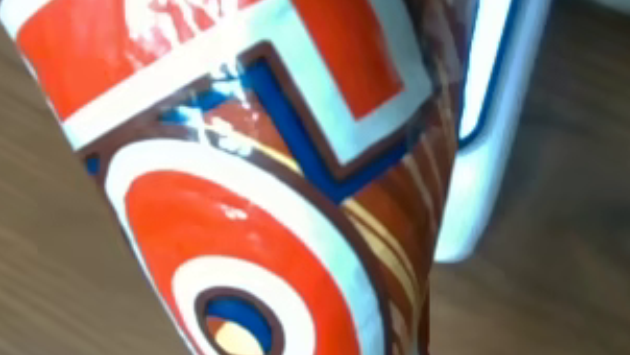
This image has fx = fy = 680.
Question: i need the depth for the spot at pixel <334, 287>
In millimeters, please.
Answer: 57

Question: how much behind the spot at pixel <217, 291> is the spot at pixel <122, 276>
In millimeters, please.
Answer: 234

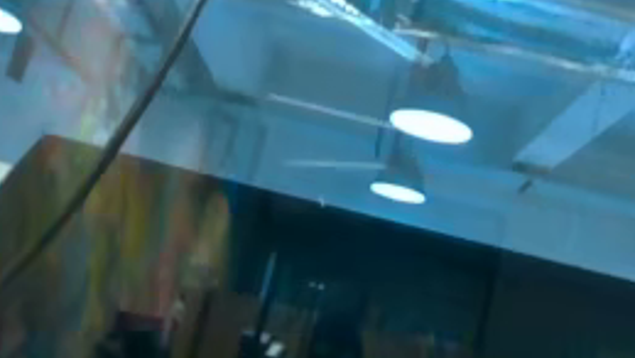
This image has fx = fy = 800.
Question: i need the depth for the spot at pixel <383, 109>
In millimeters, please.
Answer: 1466

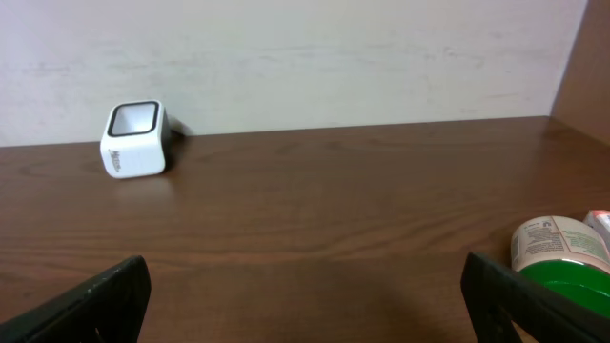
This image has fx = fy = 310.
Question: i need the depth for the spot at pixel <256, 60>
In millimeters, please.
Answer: 541

